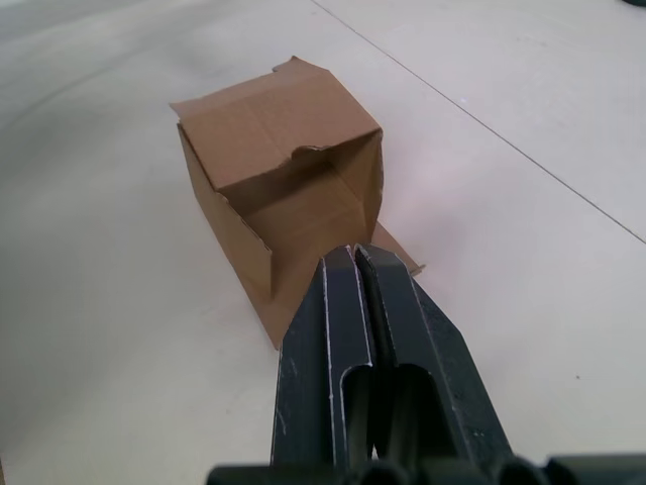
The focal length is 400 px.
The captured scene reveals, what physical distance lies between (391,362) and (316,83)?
8.77 inches

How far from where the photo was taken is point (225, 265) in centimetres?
24.5

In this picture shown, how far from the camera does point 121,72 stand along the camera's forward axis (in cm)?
36.3

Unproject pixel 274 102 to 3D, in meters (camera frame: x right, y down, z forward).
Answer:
(-0.030, -0.081, 0.238)

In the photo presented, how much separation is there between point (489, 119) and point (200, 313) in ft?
0.905

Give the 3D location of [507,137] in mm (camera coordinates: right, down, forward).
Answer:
(149, -81, 320)

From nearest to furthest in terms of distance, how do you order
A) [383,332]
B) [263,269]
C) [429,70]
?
1. [383,332]
2. [263,269]
3. [429,70]

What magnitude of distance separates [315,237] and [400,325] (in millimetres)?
192

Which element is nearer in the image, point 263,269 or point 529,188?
point 263,269

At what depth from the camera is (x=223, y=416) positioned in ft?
0.633

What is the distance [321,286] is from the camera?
0.245 ft

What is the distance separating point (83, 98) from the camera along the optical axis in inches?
13.44

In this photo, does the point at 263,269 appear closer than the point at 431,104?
Yes

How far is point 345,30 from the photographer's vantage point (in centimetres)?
41.5

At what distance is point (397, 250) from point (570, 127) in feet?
0.665

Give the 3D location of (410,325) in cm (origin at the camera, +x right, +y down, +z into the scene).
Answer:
(1.4, 1.4, 6.5)

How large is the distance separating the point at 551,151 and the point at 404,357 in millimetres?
314

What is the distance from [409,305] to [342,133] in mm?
168

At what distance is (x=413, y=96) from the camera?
0.351 meters

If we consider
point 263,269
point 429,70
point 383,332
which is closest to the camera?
point 383,332

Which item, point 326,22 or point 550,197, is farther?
point 326,22

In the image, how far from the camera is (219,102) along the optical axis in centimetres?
24.2

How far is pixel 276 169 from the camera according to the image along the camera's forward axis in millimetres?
207
